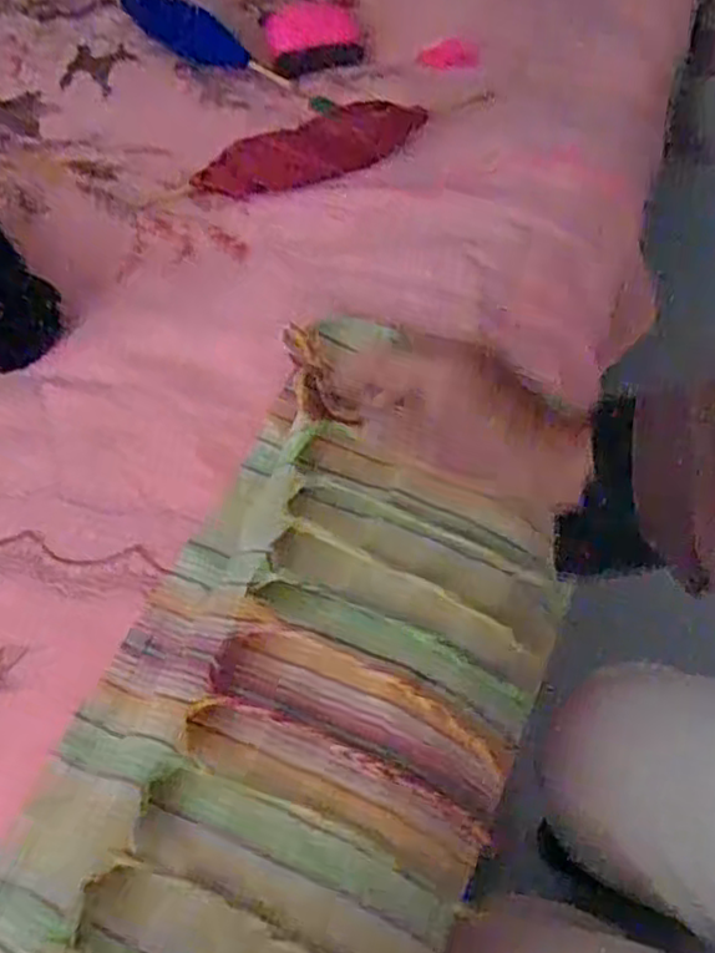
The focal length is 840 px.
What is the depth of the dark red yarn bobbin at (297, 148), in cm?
64.0
